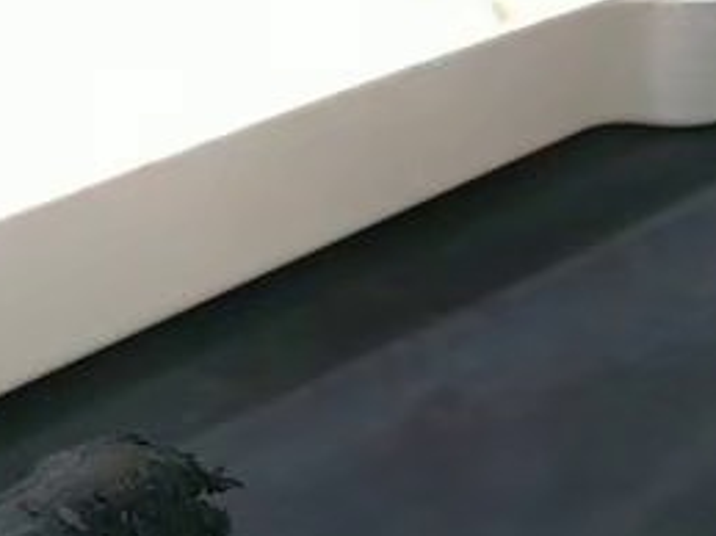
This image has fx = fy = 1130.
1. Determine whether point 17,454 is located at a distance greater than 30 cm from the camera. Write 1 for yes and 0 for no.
0
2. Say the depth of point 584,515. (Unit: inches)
7.7 in or so.
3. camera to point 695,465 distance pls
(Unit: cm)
Depth: 20.4 cm.
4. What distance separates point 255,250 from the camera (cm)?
Depth: 24.5 cm.
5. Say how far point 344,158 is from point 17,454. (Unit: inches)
Around 3.6 in, point to point.
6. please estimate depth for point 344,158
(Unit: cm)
Somewhere near 24.9 cm.
